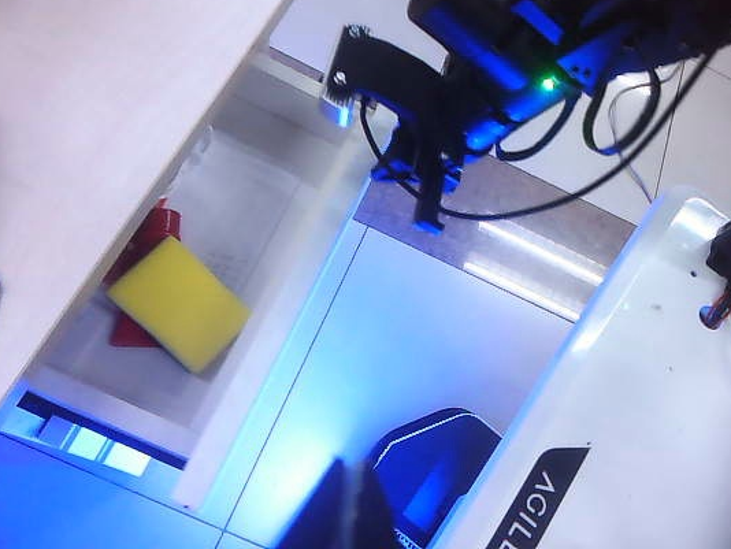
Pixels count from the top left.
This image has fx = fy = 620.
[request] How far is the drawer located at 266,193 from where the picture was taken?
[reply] 631 millimeters
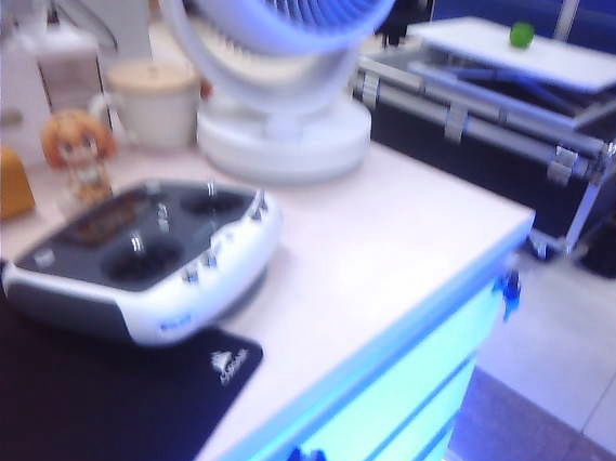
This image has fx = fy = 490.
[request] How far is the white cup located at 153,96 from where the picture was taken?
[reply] 540 millimeters
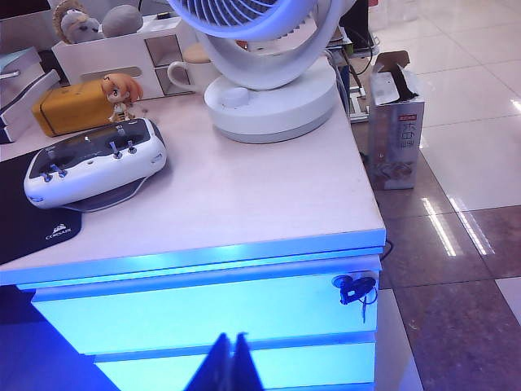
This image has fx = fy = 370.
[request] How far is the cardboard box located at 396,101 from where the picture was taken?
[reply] 1327 millimeters
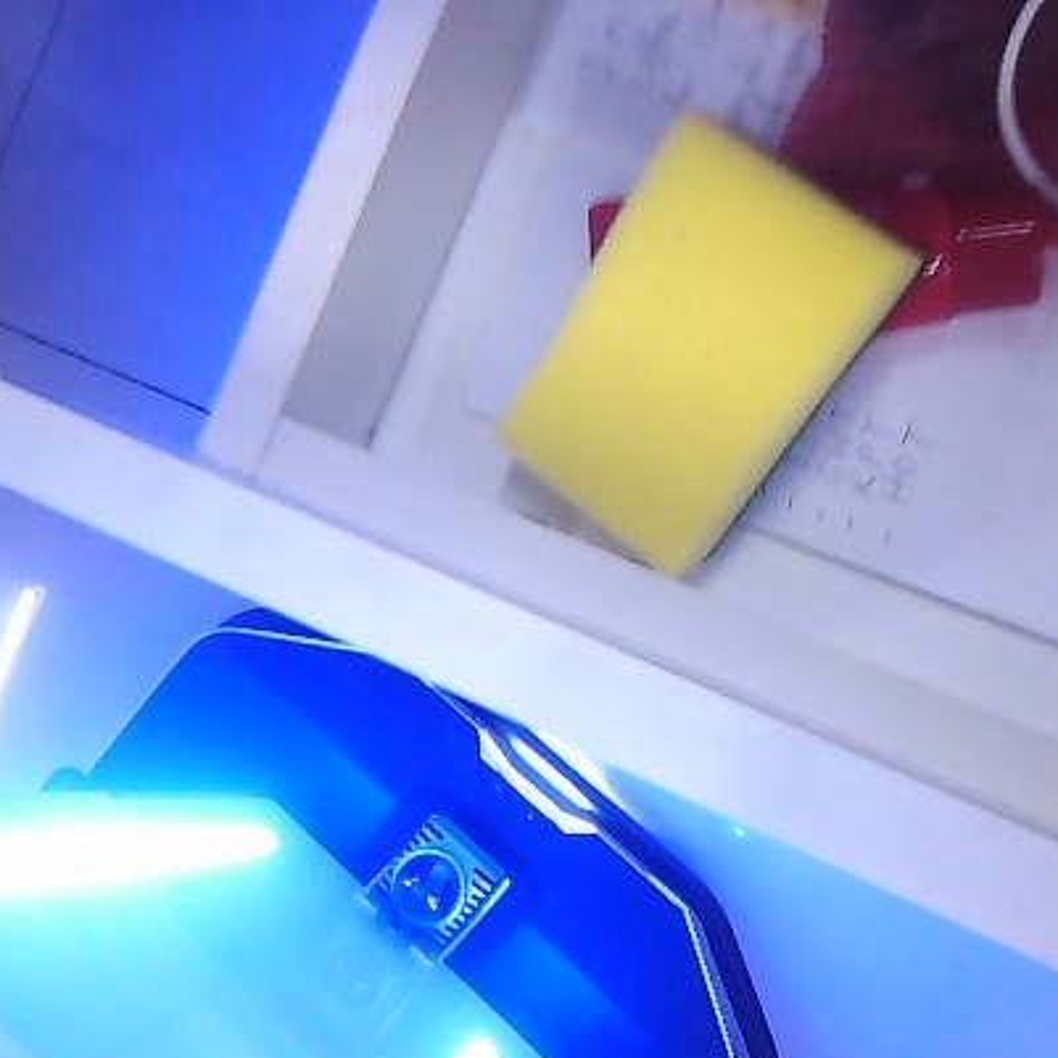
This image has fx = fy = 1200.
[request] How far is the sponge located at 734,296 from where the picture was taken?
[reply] 307 millimeters
